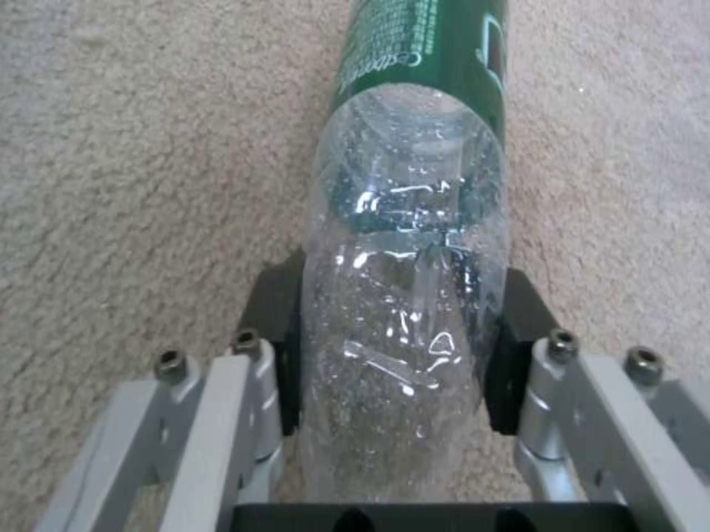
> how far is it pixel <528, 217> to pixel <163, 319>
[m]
0.15 m
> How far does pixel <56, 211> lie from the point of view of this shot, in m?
0.11 m
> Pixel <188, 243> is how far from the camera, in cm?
12 cm
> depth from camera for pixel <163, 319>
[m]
0.11 m
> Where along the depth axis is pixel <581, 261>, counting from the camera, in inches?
7 in
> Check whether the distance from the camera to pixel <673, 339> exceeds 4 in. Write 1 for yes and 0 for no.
1
